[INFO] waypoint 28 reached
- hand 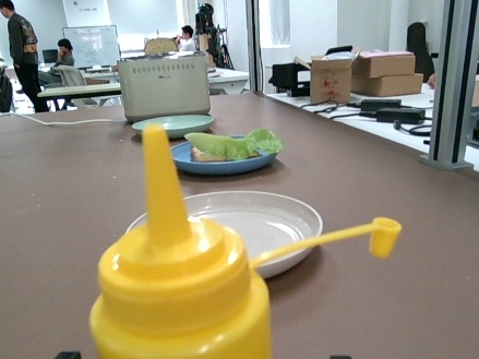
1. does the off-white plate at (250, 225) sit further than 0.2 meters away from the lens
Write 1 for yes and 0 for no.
1
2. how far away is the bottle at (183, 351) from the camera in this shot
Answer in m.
I'd estimate 0.091 meters.
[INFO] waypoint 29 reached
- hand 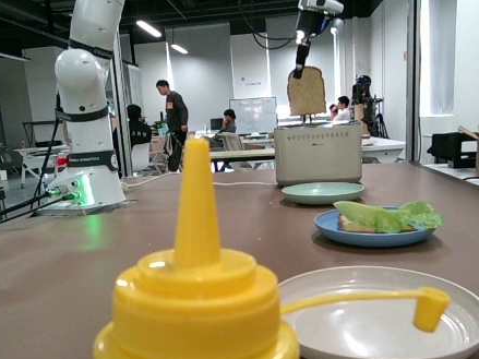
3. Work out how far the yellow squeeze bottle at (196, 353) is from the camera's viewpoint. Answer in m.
I'd say 0.086 meters.
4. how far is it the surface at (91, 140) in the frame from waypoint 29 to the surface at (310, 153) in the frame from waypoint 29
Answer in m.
The distance is about 0.594 meters.
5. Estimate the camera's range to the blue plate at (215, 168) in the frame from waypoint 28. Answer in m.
The blue plate at (215, 168) in the frame from waypoint 28 sits about 0.660 meters away.
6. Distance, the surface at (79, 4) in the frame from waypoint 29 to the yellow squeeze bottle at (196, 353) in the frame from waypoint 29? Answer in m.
Somewhere around 1.131 meters.
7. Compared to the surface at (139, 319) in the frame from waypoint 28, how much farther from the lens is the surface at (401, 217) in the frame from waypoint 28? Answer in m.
The surface at (401, 217) in the frame from waypoint 28 is farther by 0.391 meters.
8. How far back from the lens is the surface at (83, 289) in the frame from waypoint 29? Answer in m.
The depth is 0.533 meters.
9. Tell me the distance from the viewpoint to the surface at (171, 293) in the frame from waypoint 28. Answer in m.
Estimated at 0.091 meters.
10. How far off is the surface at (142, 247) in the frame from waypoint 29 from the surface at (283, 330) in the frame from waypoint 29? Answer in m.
I'd say 0.639 meters.
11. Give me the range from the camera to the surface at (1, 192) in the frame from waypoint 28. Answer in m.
Its depth is about 0.670 meters.
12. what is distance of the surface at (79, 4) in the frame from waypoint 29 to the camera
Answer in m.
That's 1.048 meters.
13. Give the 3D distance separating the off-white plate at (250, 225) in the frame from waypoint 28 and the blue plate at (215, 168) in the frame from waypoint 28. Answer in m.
That's roughly 0.208 meters.
